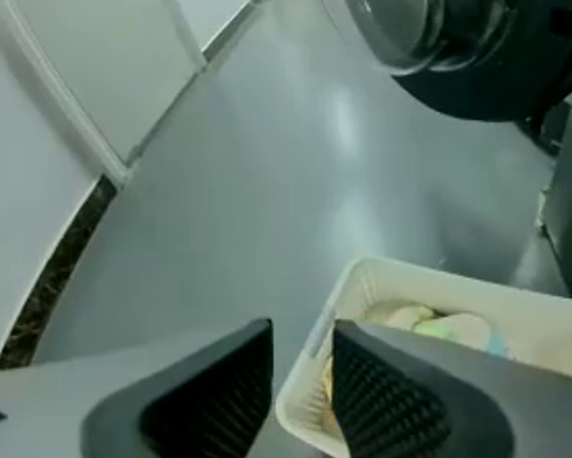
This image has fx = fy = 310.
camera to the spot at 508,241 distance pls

It's 51.9 centimetres away.

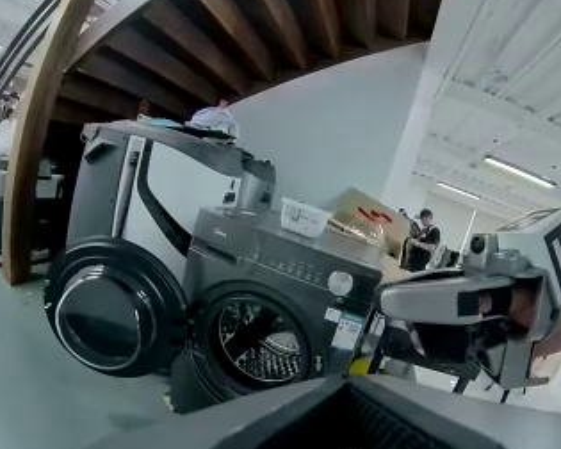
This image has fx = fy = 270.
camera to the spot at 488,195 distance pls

It's 432.1 centimetres away.

